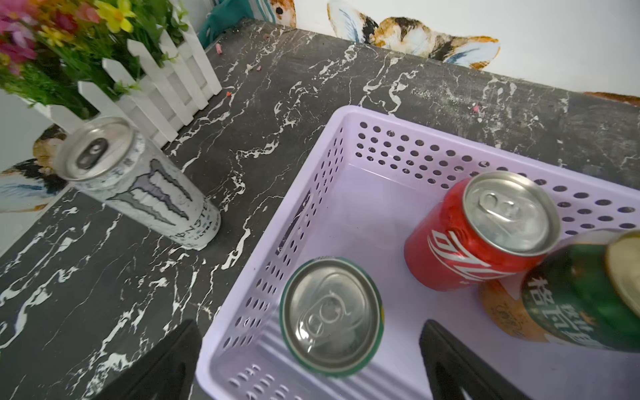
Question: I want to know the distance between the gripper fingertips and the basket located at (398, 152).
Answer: approx. 214 millimeters

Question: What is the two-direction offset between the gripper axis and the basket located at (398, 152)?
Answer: right by 98 millimeters / up by 22 millimeters

